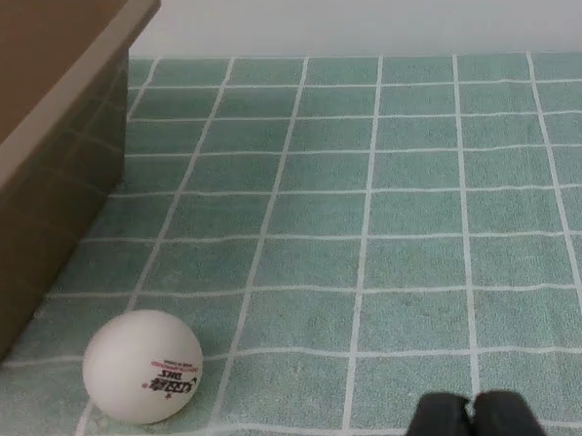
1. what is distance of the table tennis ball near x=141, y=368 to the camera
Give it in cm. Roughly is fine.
30
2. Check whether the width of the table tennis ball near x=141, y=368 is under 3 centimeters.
no
